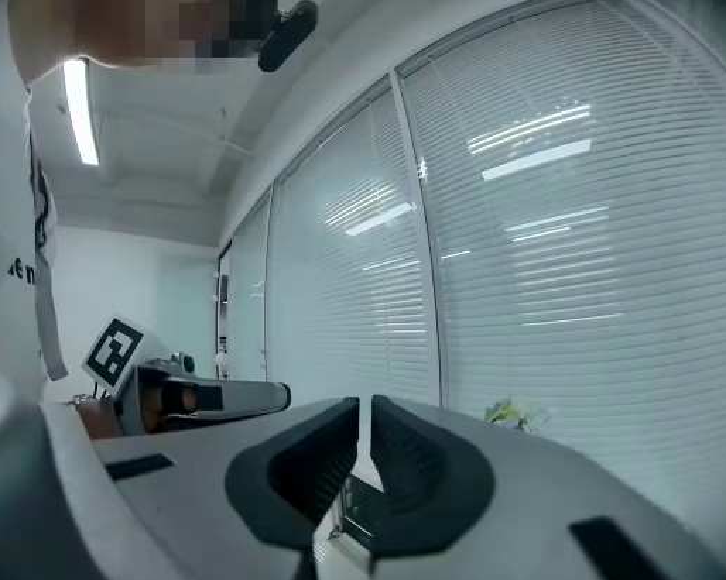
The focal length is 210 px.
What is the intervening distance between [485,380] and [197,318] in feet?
11.248

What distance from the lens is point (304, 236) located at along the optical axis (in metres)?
1.044

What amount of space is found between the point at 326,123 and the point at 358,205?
672mm

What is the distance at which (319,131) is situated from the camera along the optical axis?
106.1cm

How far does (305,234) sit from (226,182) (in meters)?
2.847

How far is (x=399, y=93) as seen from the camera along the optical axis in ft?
2.234

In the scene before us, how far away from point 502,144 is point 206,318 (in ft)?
11.610

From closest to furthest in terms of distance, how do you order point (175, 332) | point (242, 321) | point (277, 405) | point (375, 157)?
point (277, 405)
point (375, 157)
point (242, 321)
point (175, 332)

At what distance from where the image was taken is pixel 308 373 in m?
0.908

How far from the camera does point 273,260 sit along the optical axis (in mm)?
1294

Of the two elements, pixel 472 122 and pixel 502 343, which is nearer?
pixel 502 343

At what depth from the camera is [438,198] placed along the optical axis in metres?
0.553

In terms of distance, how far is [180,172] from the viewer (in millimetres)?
2393

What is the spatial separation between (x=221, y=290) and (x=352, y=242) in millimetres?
2855

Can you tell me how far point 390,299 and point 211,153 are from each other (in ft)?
10.614

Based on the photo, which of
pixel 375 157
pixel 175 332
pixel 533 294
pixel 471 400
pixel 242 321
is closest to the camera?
pixel 533 294

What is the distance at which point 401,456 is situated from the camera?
7.4 cm

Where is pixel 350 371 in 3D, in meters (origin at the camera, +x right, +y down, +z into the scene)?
(-0.043, 0.291, 0.728)

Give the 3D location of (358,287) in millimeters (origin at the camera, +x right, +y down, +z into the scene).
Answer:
(-17, -10, 743)

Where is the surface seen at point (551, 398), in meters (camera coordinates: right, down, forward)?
(0.388, 0.223, 0.324)

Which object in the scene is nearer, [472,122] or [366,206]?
[472,122]

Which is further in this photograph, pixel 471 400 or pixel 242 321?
pixel 242 321

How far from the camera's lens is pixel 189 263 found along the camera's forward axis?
2.608 m
